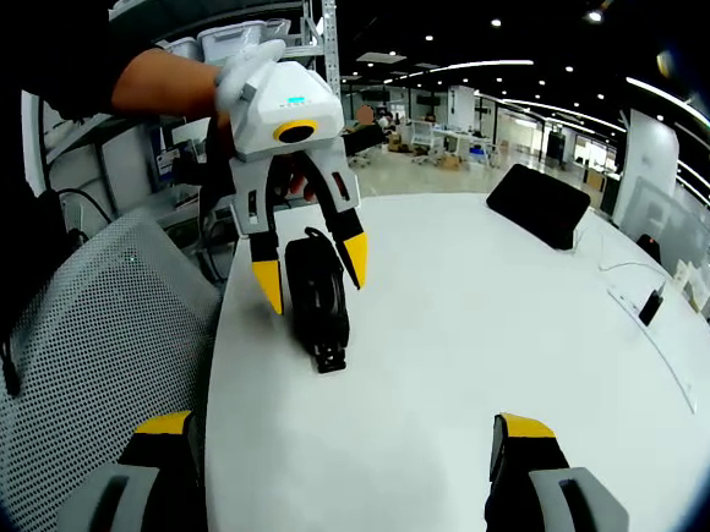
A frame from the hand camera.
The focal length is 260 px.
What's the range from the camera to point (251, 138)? 0.136 m
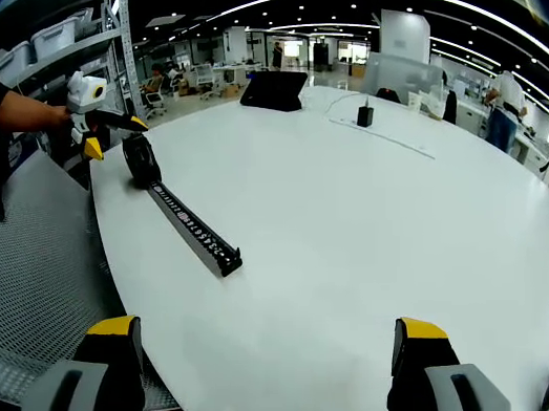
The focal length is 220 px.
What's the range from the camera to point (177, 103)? 3.404 m
